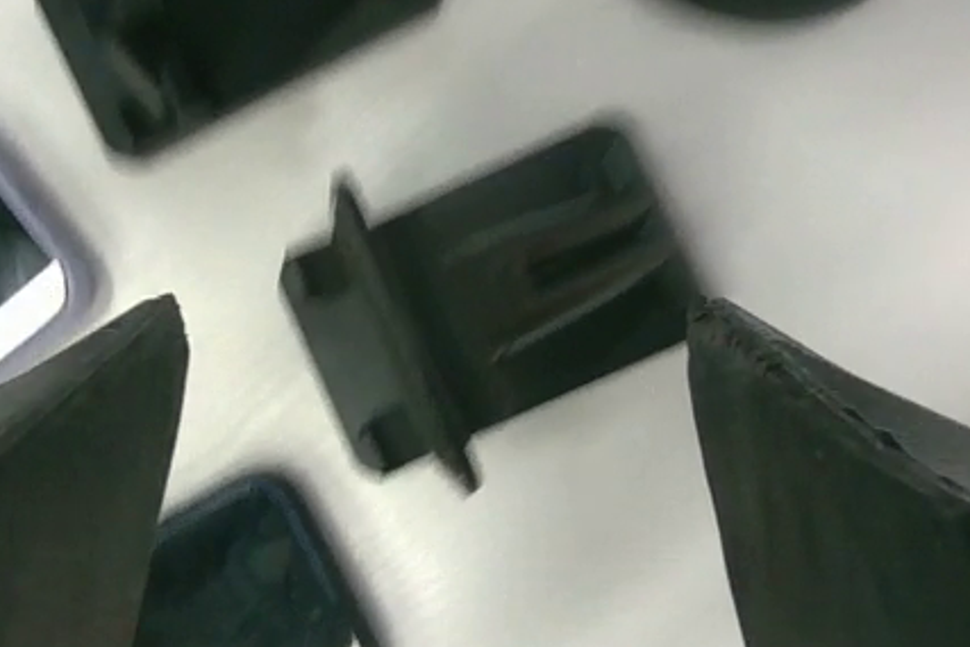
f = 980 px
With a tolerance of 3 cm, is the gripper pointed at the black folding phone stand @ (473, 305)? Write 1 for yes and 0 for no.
0
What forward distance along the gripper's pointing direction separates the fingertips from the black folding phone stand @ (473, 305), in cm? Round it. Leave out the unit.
4
